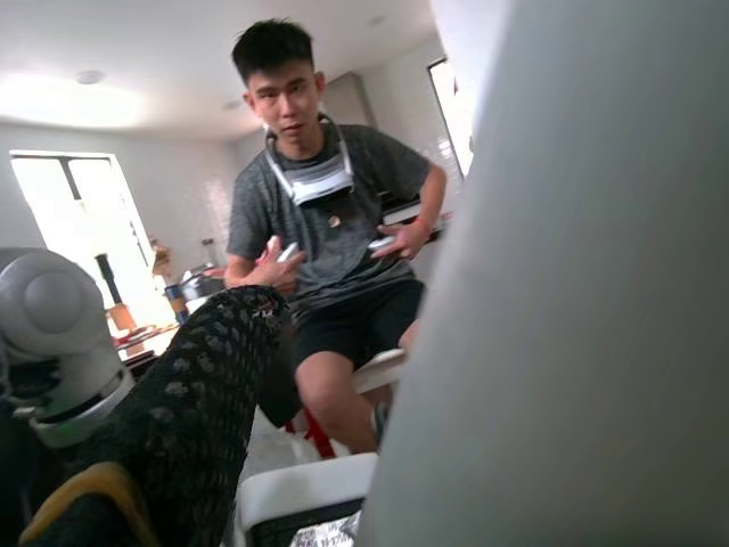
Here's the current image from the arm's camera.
1. Distance of the surface at column 685, row 472 from the lens? [cm]
9.3 cm.
2. What's the z-distance of the surface at column 563, row 292 from the camera? [cm]
11.4 cm.
3. Compute the depth of the person at column 329, row 251 in camera coordinates. [cm]
108.1 cm.
4. Can you estimate how far the person at column 329, row 251 is from the surface at column 696, row 284? [cm]
99.1 cm.
5. Does the gap between the lens and the surface at column 635, row 303 exceed 30 cm? Return a boolean.
False
6. What's the depth to the surface at column 475, row 456? [cm]
11.2 cm.
